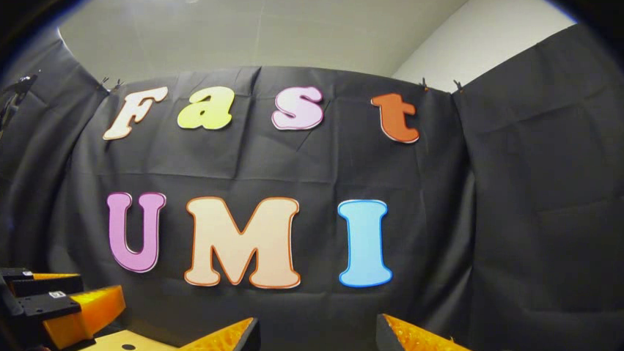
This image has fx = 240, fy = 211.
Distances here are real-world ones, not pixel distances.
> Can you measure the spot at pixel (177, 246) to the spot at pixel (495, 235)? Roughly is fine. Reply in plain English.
Going straight from the spot at pixel (177, 246) to the spot at pixel (495, 235) covers 110 centimeters.
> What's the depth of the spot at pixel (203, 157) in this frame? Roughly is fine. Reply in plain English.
The depth at the spot at pixel (203, 157) is 75 centimeters.
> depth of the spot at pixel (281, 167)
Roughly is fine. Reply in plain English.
The range from the camera to the spot at pixel (281, 167) is 77 centimeters.
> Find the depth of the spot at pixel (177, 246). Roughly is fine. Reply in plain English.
The distance between the camera and the spot at pixel (177, 246) comes out to 61 centimeters.
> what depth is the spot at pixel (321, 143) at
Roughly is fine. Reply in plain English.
The estimated depth of the spot at pixel (321, 143) from the camera is 84 centimeters.
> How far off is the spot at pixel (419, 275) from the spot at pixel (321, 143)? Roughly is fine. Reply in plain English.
Measured in 3D, the distance from the spot at pixel (321, 143) to the spot at pixel (419, 275) is 62 centimeters.
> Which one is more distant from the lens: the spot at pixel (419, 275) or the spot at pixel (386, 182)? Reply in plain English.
Of the spot at pixel (419, 275) and the spot at pixel (386, 182), the camera is farther from the spot at pixel (386, 182).
